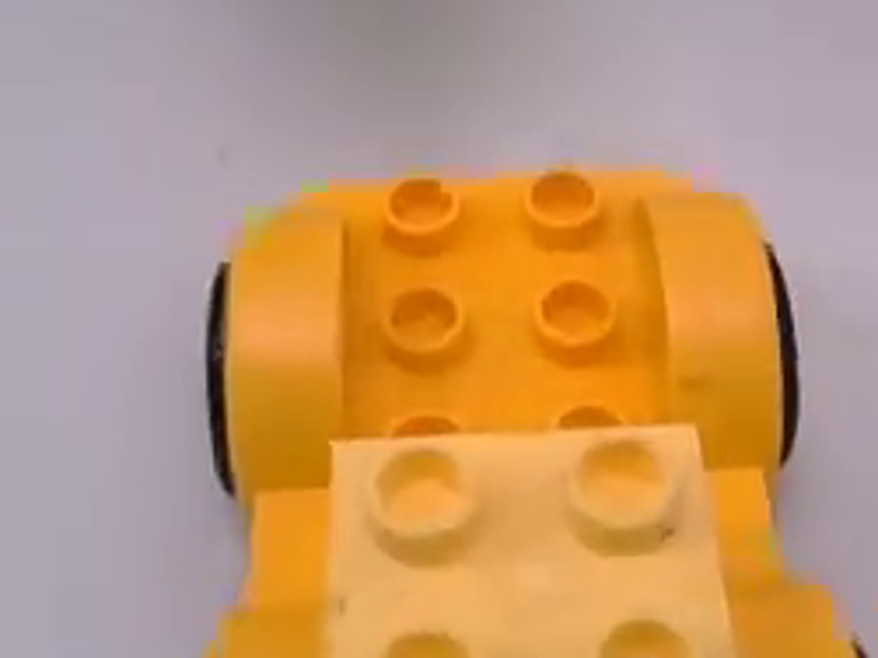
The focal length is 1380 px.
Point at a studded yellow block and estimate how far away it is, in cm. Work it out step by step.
Position in the image: (561, 299)
Edge pixels: (226, 341), (778, 314)
Size in the image = √((778 − 226)² + (341 − 314)²) = 553 px
True size ≈ 5.5 cm
Distance = focal length × true size ÷ size in the image = 1380 × 5.5 ÷ 553 = 13.7 cm
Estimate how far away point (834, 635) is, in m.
0.113
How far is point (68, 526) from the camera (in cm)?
15.7
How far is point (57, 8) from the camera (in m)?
0.215
